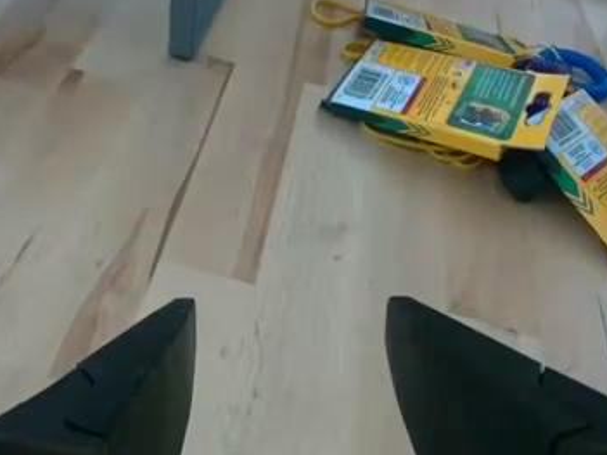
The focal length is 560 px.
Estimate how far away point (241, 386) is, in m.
0.21
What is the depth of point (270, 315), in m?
0.24
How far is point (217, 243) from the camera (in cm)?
25.5
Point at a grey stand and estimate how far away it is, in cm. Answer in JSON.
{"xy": [196, 0], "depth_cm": 30.6}
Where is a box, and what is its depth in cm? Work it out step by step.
Position in the image: (431, 96)
Opposite edges: (341, 82), (552, 122)
Apparent size = √((552 − 341)² + (122 − 82)²) = 215 px
Real size ≈ 11.3 cm
Distance from the camera = focal length × real size / apparent size = 560 × 11.3 / 215 = 29.4 cm
